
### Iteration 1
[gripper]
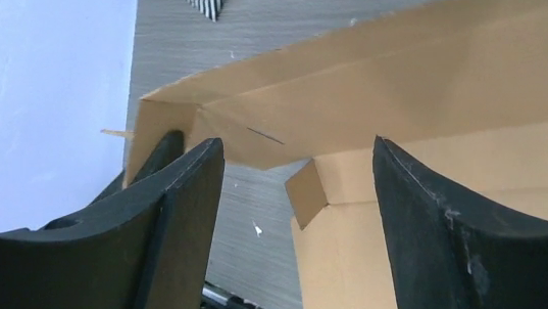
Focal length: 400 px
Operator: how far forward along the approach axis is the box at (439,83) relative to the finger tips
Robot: 0.100 m

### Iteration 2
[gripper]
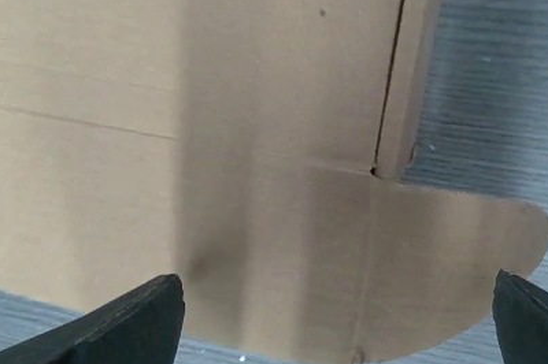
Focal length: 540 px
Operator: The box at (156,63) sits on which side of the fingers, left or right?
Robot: Left
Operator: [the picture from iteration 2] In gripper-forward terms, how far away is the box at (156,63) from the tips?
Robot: 0.038 m
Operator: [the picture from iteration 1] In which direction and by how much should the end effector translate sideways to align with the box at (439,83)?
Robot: 0.096 m to the right
